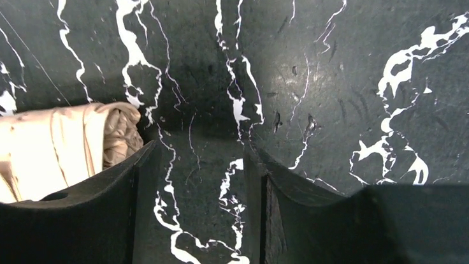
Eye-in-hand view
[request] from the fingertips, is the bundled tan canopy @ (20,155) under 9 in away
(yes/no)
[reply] yes
